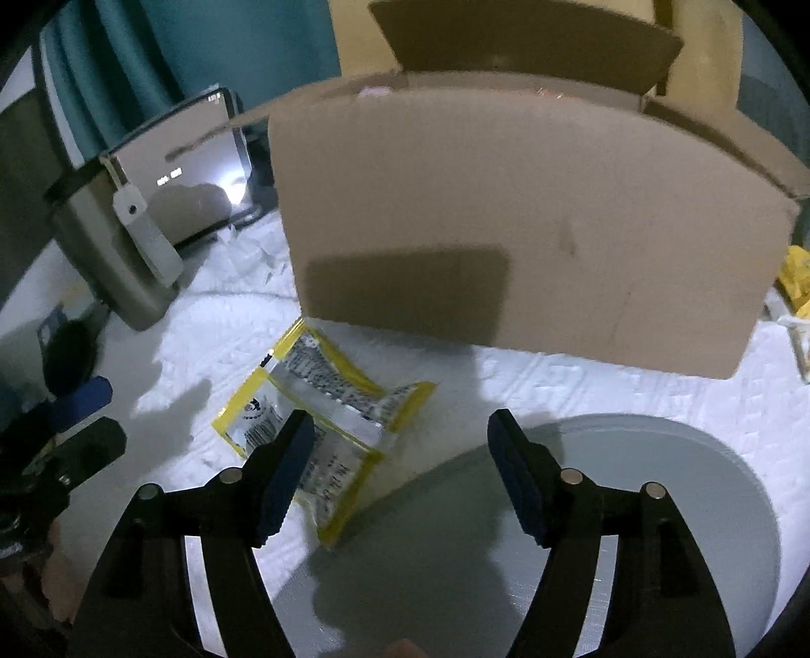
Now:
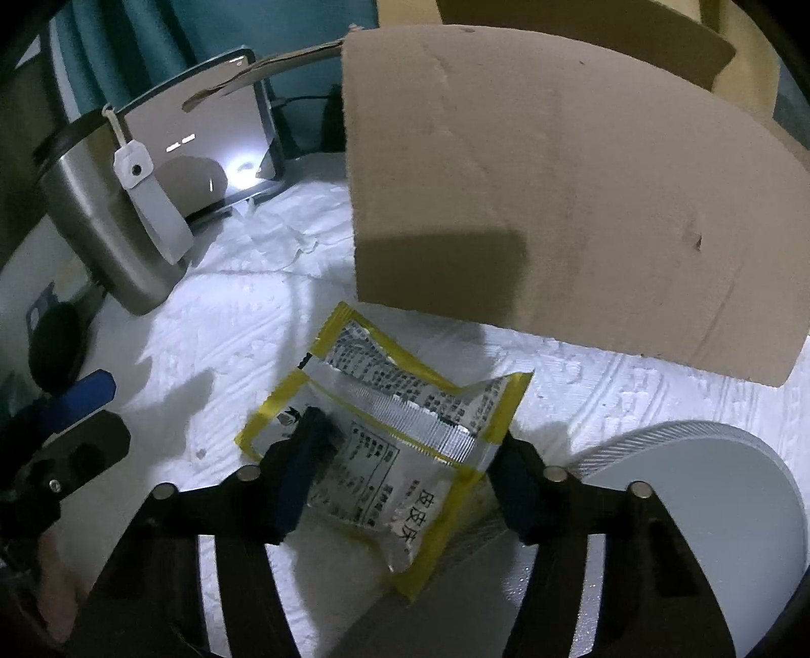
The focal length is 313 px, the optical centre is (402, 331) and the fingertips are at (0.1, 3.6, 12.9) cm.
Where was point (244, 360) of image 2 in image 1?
[225, 365]
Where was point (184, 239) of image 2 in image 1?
[175, 265]
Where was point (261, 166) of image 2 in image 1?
[244, 193]
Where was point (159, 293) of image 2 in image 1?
[156, 311]
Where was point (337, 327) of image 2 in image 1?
[294, 337]
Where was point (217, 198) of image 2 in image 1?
[205, 224]
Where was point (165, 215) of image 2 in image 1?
[158, 246]
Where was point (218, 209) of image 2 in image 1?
[206, 235]
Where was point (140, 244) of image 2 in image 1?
[139, 271]
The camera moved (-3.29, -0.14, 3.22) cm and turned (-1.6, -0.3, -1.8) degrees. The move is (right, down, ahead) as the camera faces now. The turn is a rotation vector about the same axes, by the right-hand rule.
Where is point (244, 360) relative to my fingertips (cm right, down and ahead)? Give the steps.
Same point in image 1: (225, 365)
Lens distortion: too large to triangulate
Estimated depth ≈ 15.1 cm
Right of the camera ≈ -8.4 cm
Down from the camera ≈ 1.6 cm
Offset = (right, down, depth) - fingertips = (-8.4, 1.6, 15.1) - (0.1, 3.6, 12.9) = (-8.5, -2.0, 2.2) cm
Is that point where the fingertips would close? no
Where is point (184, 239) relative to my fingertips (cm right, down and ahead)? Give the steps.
Same point in image 1: (175, 265)
Lens distortion: too large to triangulate
Estimated depth ≈ 18.0 cm
Right of the camera ≈ -15.9 cm
Down from the camera ≈ -6.7 cm
Offset = (right, down, depth) - fingertips = (-15.9, -6.7, 18.0) - (0.1, 3.6, 12.9) = (-16.0, -10.3, 5.1) cm
Is that point where the fingertips would close? no
